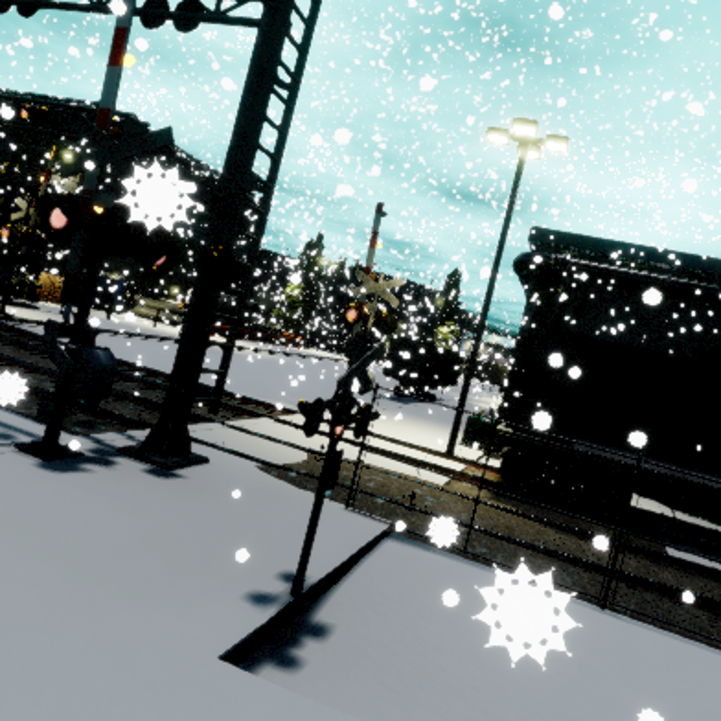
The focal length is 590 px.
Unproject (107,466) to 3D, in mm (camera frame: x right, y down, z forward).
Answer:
(-3719, 1555, 9104)

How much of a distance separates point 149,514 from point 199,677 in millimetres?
3374

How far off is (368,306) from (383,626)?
47.6ft

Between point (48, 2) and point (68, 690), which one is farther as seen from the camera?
point (48, 2)

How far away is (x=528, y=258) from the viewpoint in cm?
2998

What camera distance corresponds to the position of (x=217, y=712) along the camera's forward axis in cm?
424

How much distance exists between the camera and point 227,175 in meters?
9.86

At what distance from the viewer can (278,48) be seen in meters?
9.40

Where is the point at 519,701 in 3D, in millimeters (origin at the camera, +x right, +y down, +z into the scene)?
(1588, 3349, 5832)

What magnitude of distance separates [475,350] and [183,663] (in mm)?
13831

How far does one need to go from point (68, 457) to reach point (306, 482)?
3.74 metres

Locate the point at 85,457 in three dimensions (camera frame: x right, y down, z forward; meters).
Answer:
(-4.13, 1.45, 9.31)

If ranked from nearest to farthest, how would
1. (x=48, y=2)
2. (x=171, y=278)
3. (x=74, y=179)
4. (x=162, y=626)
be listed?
(x=162, y=626) → (x=48, y=2) → (x=74, y=179) → (x=171, y=278)

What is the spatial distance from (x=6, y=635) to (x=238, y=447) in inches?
299

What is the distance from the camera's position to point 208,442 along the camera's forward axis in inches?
461

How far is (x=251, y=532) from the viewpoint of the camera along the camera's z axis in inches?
305

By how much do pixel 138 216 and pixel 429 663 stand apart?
611 centimetres

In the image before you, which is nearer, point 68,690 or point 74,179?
point 68,690

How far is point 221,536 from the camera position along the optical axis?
24.3 ft

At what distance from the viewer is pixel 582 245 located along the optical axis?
29.4 meters

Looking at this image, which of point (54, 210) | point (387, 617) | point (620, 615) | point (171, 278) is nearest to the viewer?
point (387, 617)

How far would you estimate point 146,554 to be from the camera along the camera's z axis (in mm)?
6448

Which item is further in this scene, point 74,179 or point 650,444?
point 74,179
